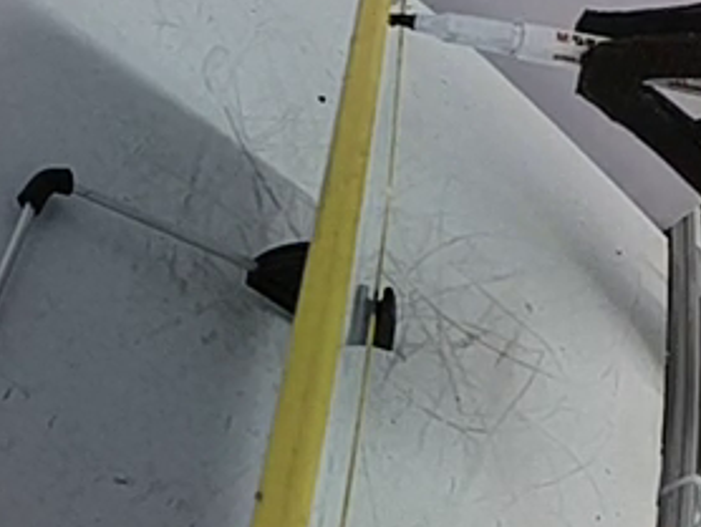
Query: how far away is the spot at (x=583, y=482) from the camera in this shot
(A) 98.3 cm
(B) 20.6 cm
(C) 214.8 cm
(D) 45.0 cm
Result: D
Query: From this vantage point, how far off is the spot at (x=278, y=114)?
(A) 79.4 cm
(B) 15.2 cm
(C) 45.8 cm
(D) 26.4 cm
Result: C
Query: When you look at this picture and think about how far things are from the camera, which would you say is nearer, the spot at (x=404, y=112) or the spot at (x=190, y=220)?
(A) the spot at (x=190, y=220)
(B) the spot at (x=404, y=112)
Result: A
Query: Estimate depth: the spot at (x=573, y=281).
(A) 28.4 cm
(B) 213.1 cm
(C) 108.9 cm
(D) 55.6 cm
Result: D
